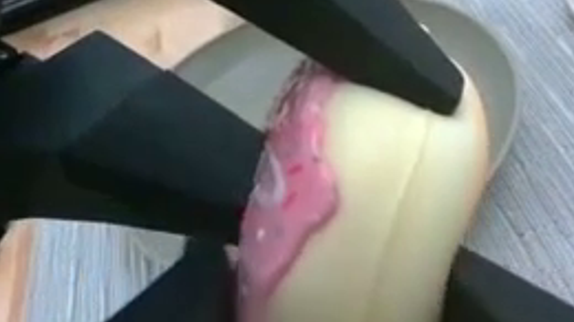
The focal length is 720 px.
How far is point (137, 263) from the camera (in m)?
0.338
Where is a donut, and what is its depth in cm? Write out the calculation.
Pixel: (376, 166)
Edges: (235, 255), (439, 312)
Apparent size = √((439 - 235)² + (312 - 255)²) = 212 px
Physical size ≈ 2.8 cm
Depth = focal length · physical size / apparent size = 720 · 2.8 / 212 = 9.5 cm
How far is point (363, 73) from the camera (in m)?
0.100
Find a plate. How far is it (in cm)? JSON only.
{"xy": [239, 69], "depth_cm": 40.7}
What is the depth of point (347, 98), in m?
0.100
